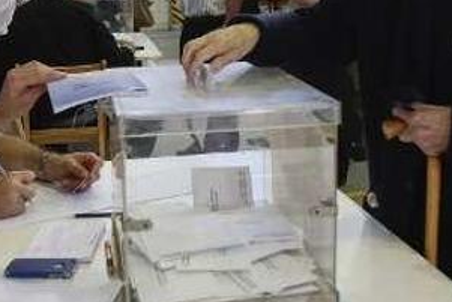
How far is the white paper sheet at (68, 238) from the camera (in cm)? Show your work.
Edges: (17, 257), (108, 220)
Physical size ≈ 18.1 cm
Apparent size = sqrt((108 - 17)^2 + (257 - 220)^2) = 98 px
Focal length ≈ 830 px
Distance from the camera = focal length * physical size / apparent size = 830 * 18.1 / 98 = 153.3 cm
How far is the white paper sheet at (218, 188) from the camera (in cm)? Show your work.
Edges: (191, 187), (252, 187)
Physical size ≈ 11.3 cm
Apparent size = 252 - 191 = 61 px
Distance from the camera = focal length * physical size / apparent size = 830 * 11.3 / 61 = 153.8 cm
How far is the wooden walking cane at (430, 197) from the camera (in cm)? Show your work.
Edges: (389, 119), (437, 265)
Physical size ≈ 25.9 cm
Apparent size = sqrt((437 - 389)^2 + (265 - 119)^2) = 154 px
Distance from the camera = focal length * physical size / apparent size = 830 * 25.9 / 154 = 139.6 cm
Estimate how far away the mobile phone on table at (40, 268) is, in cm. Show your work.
Edges: (4, 269), (76, 269)
Physical size ≈ 12.0 cm
Apparent size = 76 - 4 = 72 px
Distance from the camera = focal length * physical size / apparent size = 830 * 12.0 / 72 = 138.3 cm
